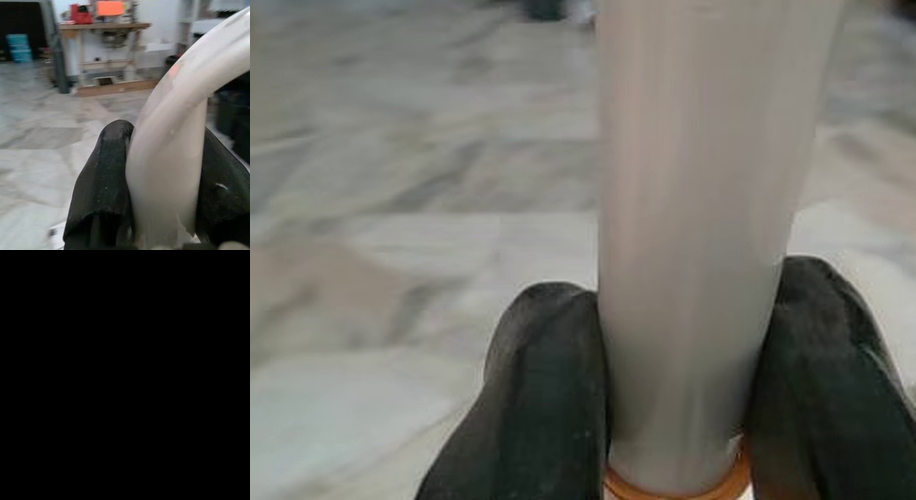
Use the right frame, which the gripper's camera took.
### Under 100 millimetres from the camera, the cream broom handle at (675, 194)?
yes

### Pixel (751, 284) is how far from the camera?
approx. 75 millimetres

### How far apart, point to point, are the cream broom handle at (675, 194) and pixel (719, 95)?
approx. 11 millimetres

### Taking depth into account, what's the distance between pixel (641, 201) and pixel (751, 284)?
approx. 15 millimetres

### Range to pixel (760, 38)?
approx. 60 millimetres

